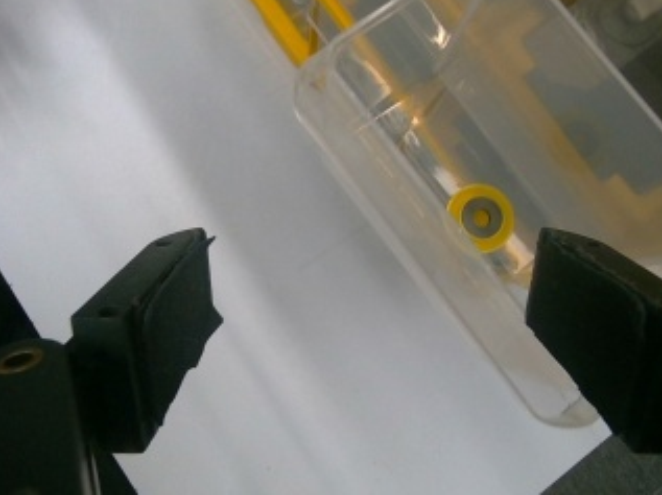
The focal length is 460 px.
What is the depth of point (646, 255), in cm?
17.3
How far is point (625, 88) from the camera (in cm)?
13.0
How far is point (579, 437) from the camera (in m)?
0.41
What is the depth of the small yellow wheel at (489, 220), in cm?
19.3
